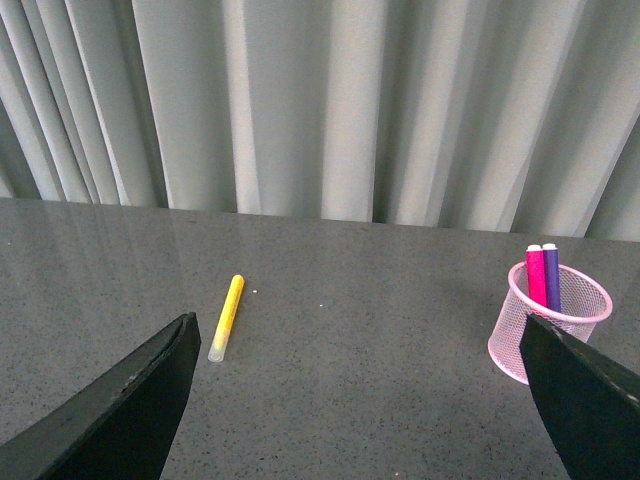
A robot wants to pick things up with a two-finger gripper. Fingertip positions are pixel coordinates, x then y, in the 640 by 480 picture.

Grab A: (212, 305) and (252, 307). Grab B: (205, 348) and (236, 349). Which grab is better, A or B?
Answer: A

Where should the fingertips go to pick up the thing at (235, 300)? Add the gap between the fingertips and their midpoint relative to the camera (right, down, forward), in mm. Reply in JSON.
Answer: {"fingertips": [[215, 312], [245, 314]], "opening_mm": 35, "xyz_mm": [-105, 79, 468]}

